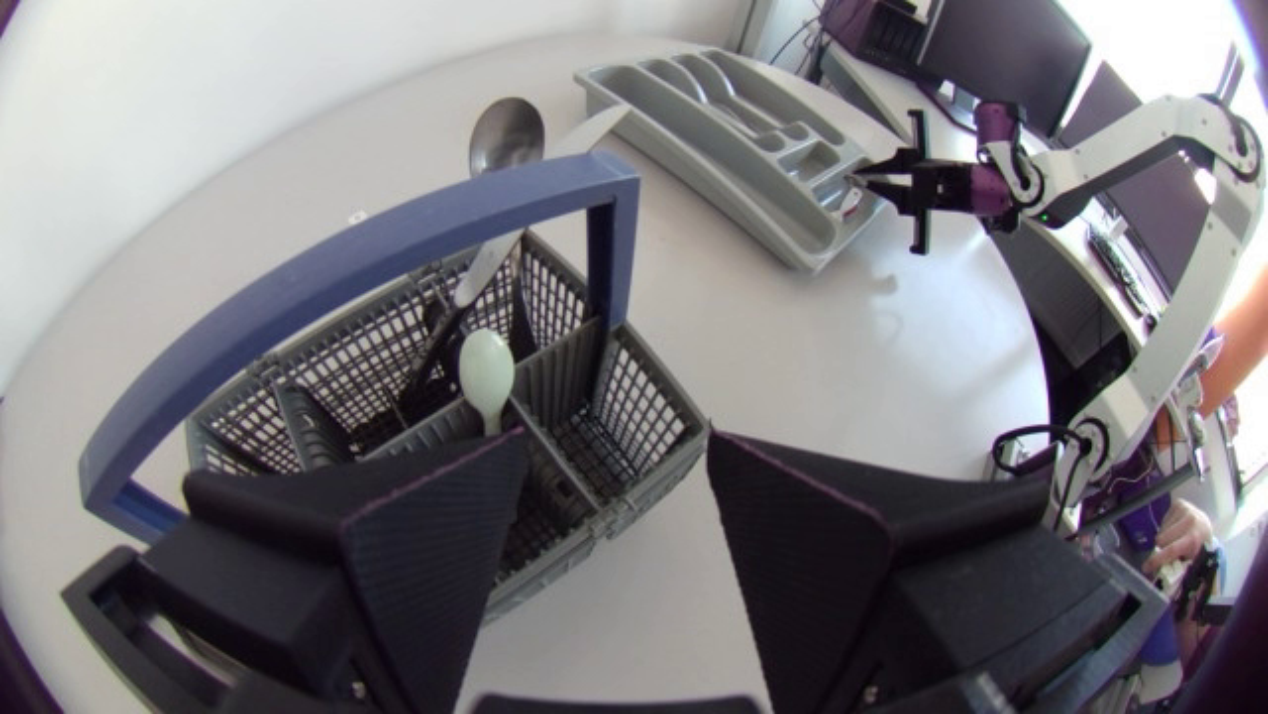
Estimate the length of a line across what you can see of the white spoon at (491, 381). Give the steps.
Actual size: about 2.2 cm
Opposite edges: (460, 381), (514, 381)
Size in pixels = 514 - 460 = 54 px
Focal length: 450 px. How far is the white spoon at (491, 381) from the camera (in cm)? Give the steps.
Depth = focal length * actual size / size in pixels = 450 * 2.2 / 54 = 18.3 cm
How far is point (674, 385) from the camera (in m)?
0.195
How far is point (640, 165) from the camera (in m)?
0.475
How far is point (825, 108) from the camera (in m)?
0.671
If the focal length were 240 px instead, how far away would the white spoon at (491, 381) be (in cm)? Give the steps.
Depth = focal length * actual size / size in pixels = 240 * 2.2 / 54 = 9.8 cm
